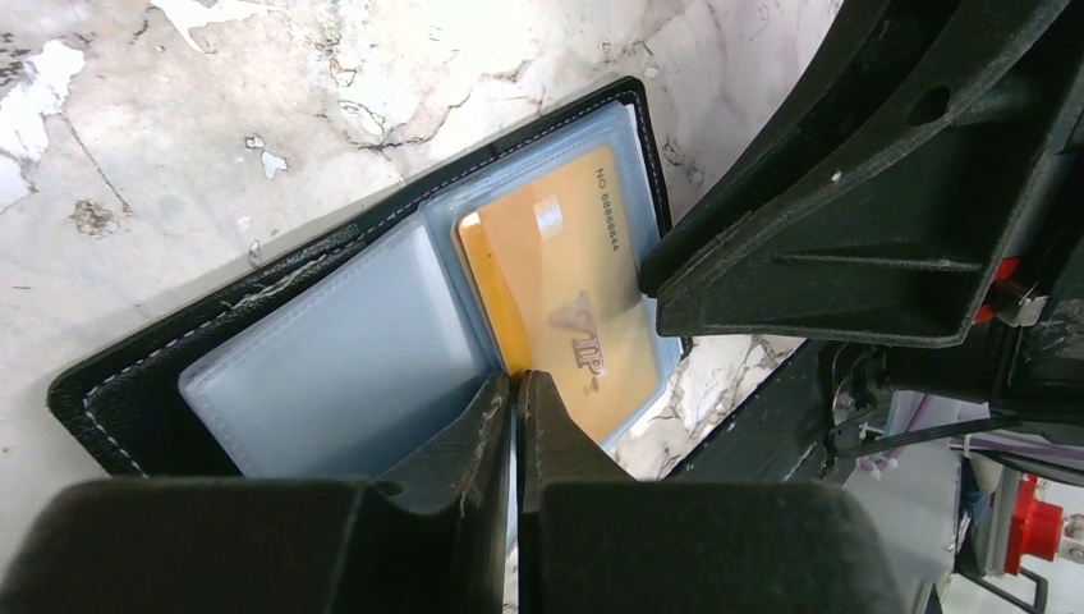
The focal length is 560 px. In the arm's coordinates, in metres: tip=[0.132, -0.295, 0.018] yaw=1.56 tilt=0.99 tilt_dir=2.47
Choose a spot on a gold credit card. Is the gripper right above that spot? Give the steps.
Gold credit card: pixel (543, 248)
Where the gripper would land: (511, 380)
Error right in the picture ≈ 0.010 m
Error up in the picture ≈ 0.036 m
Picture right, in the arm's axes = (cos(yaw), sin(yaw)) = (cos(1.56), sin(1.56)) = (0.011, 1.000)
Picture up, in the arm's axes = (-sin(yaw), cos(yaw)) = (-1.000, 0.011)
Move = error right * picture right + error up * picture up = 0.010 * (0.011, 1.000) + 0.036 * (-1.000, 0.011) = (-0.036, 0.010) m
Goal = tip + move = (0.132, -0.295) + (-0.036, 0.010) = (0.096, -0.285) m
Length of the move = sqrt((-0.036)^2 + 0.010^2) = 0.037 m
Lined up (within 0.02 m)? 0.037 >= 0.02, so no
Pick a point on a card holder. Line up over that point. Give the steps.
Card holder: pixel (152, 434)
Where the gripper would land: (511, 380)
Error right in the picture ≈ -0.081 m
Error up in the picture ≈ 0.005 m (measured in the arm's xy plane; from this camera angle, the point appears below the landing spot)
Picture right, in the arm's axes = (cos(yaw), sin(yaw)) = (cos(1.56), sin(1.56)) = (0.011, 1.000)
Picture up, in the arm's axes = (-sin(yaw), cos(yaw)) = (-1.000, 0.011)
Move = error right * picture right + error up * picture up = -0.081 * (0.011, 1.000) + 0.005 * (-1.000, 0.011) = (-0.006, -0.081) m
Goal = tip + move = (0.132, -0.295) + (-0.006, -0.081) = (0.126, -0.376) m
Length of the move = sqrt((-0.006)^2 + (-0.081)^2) = 0.081 m
Lined up to begin with (within 0.02 m)? 0.081 >= 0.02, so no
